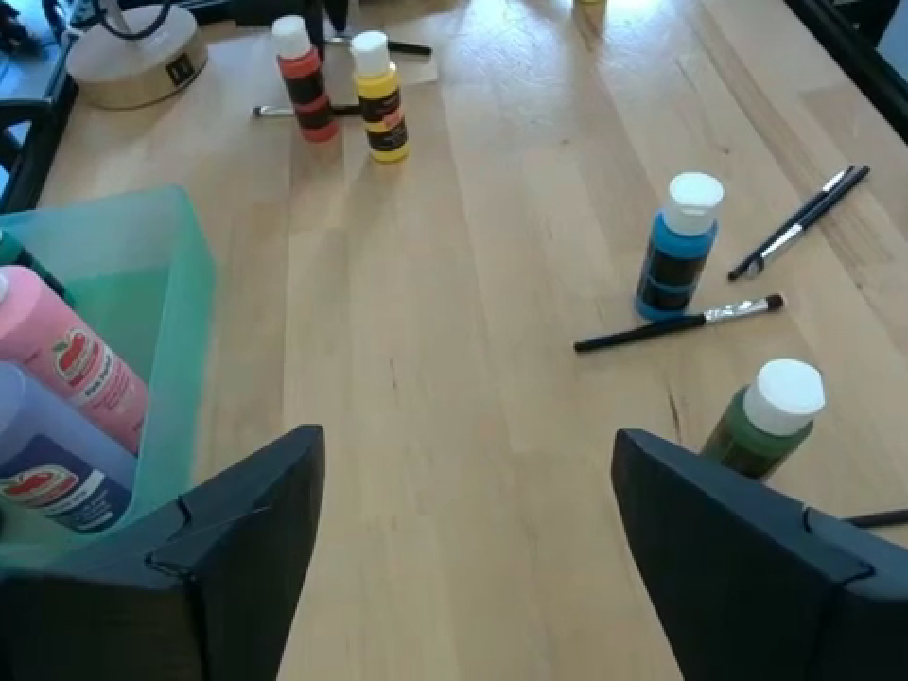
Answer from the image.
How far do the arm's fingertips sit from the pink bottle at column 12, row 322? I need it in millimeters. about 268 millimeters
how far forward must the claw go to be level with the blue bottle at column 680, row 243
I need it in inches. about 9.5 inches
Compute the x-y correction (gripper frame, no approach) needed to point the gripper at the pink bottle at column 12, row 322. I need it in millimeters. 199 millimeters left and 32 millimeters down
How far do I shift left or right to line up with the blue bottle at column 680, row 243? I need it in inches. 5.4 inches right
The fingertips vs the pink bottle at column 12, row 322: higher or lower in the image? lower
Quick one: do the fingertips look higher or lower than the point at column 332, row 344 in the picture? lower
